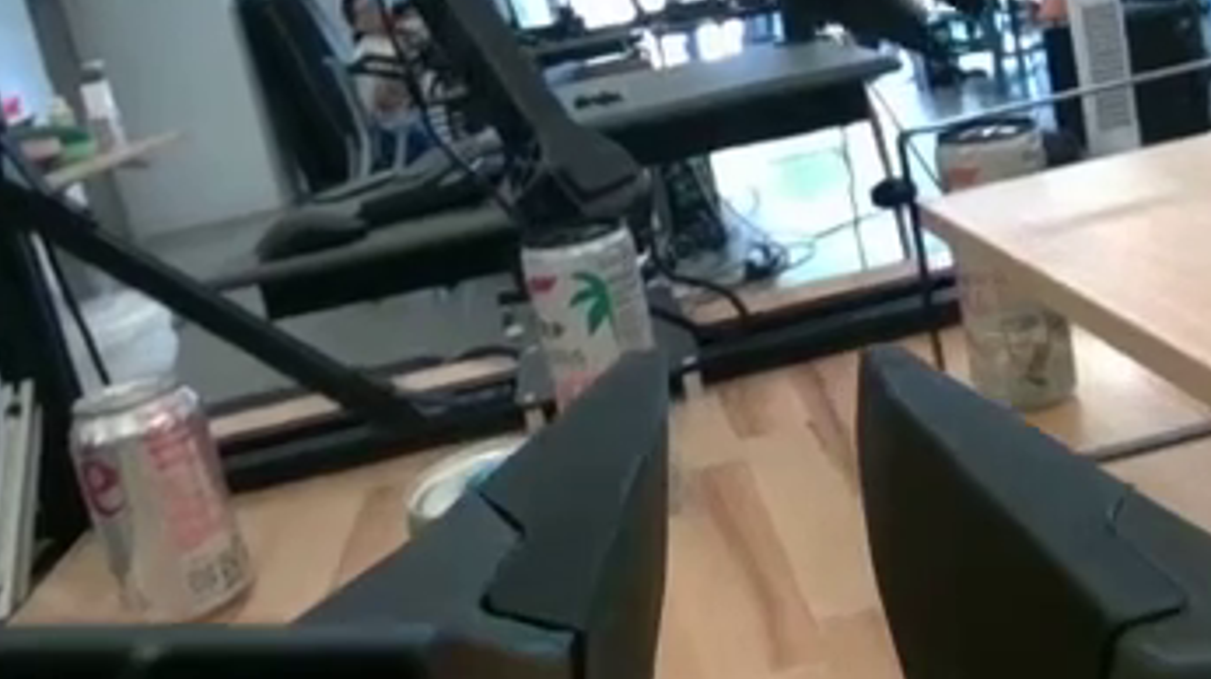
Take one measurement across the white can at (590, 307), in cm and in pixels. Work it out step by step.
Real size ≈ 5.6 cm
Edges: (535, 322), (640, 294)
Size in the image = √((640 − 535)² + (322 − 294)²) = 109 px
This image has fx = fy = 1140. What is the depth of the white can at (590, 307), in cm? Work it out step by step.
Distance = focal length × real size ÷ size in the image = 1140 × 5.6 ÷ 109 = 58.6 cm
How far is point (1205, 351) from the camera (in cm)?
29.6
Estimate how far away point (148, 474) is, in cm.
55.9
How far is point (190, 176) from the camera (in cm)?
497.4
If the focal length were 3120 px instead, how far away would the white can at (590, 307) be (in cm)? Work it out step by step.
Distance = focal length × real size ÷ size in the image = 3120 × 5.6 ÷ 109 = 160.3 cm
